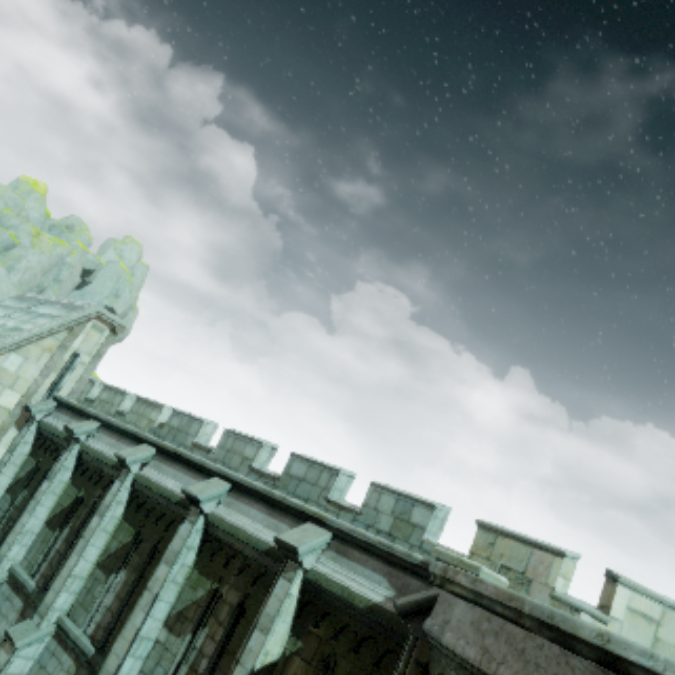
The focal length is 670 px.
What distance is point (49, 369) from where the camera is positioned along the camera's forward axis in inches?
988

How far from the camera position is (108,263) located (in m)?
58.8

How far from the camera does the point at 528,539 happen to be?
14387 mm

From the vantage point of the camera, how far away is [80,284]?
57.4 m

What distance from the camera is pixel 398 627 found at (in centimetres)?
1112

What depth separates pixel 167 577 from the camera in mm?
15448

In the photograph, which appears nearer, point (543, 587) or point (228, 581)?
point (543, 587)

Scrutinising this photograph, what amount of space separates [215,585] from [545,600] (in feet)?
22.2

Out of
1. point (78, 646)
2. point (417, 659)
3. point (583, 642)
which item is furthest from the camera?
point (78, 646)

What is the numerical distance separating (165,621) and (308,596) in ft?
13.3

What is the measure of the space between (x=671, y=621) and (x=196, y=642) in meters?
9.47

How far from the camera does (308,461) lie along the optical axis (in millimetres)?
20377

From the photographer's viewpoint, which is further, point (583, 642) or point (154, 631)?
point (154, 631)

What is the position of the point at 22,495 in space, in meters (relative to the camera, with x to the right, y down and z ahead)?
(-9.57, 4.77, 23.10)

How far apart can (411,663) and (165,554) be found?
8332mm

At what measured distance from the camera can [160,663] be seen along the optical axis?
1490cm

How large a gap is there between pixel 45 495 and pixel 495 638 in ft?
55.9

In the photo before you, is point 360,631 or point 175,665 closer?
point 360,631

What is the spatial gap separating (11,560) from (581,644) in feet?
60.8

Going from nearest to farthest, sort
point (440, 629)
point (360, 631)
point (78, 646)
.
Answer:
1. point (440, 629)
2. point (360, 631)
3. point (78, 646)

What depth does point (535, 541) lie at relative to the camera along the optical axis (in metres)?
14.3

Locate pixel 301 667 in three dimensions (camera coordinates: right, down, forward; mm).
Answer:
(-490, 5658, 12462)

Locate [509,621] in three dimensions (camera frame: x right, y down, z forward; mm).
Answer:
(1828, 2896, 7055)
